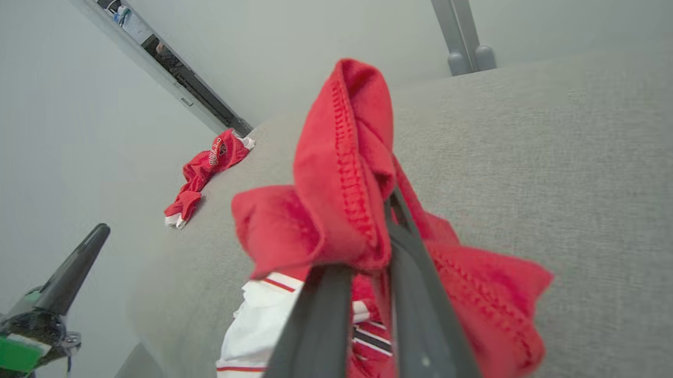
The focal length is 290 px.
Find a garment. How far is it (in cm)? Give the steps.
Location: (212, 160)
Endpoints: (165, 217), (236, 136)
Apparent size = √((236 - 165)² + (217 - 136)²) = 108 px
Real size ≈ 20.8 cm
Distance from the camera = focal length · real size / apparent size = 290 · 20.8 / 108 = 55.9 cm
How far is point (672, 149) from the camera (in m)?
0.21
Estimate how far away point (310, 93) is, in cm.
103.3
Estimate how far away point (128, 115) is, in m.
0.86
